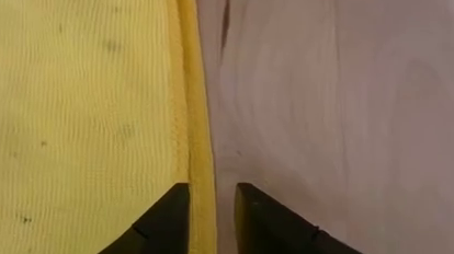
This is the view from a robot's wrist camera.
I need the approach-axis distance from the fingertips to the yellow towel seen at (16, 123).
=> ~3.8 cm
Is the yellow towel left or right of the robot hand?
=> left
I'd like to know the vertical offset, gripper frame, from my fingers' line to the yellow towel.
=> 1.4 cm up
